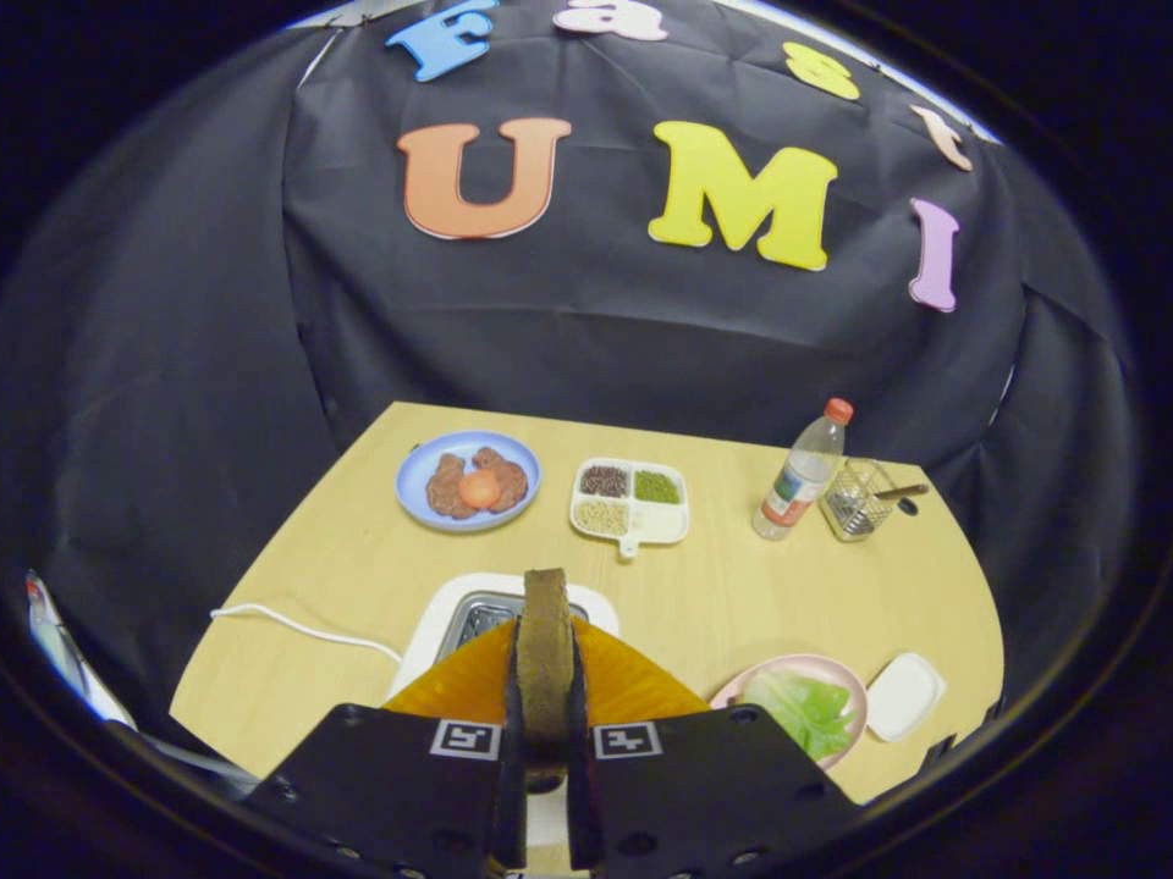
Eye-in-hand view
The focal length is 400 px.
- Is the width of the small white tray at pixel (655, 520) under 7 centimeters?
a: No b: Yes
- a
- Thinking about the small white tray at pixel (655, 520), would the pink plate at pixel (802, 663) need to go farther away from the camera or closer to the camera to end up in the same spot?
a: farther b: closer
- a
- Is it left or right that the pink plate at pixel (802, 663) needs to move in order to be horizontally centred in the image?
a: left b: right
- a
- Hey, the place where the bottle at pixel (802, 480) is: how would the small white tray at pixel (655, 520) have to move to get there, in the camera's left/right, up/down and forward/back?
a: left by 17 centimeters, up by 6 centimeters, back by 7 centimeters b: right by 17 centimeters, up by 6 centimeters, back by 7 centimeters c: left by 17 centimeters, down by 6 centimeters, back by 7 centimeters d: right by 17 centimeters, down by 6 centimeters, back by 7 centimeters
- b
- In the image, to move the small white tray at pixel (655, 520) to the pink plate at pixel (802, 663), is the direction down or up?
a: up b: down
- b
